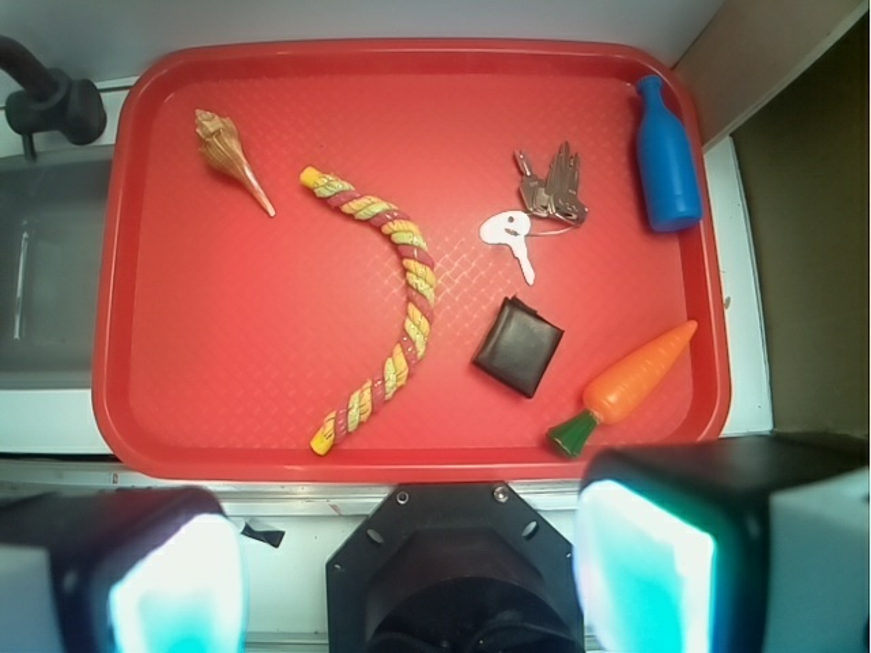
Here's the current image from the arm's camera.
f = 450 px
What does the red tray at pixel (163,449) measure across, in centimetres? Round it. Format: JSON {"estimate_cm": 42}
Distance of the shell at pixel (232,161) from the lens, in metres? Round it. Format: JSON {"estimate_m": 0.30}
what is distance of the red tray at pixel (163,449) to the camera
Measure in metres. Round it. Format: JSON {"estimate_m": 0.29}
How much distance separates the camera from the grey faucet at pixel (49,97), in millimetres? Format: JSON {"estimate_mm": 289}
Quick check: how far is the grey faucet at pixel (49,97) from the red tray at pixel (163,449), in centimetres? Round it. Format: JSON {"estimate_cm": 26}
